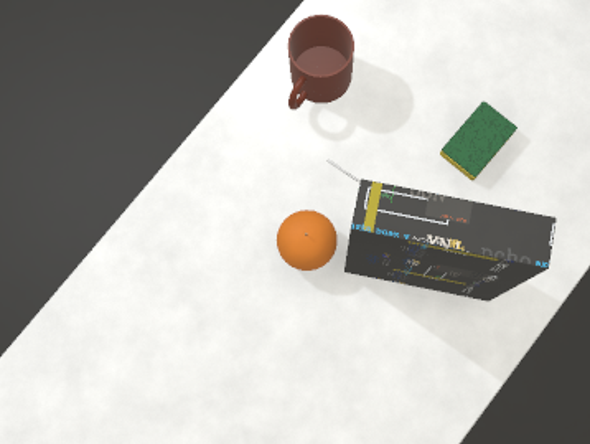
Of the sponge at (478, 141) and the box at (445, 241), which has the smaller depth?
=> The box.
For this image, determine the depth of the point at (462, 160). (Unit: mm) A rough figure will do.
=> 1099 mm.
What's the straight distance from the sponge at (478, 141) over to the point at (401, 388)? (Unit: mm) A rough figure will do.
=> 353 mm.
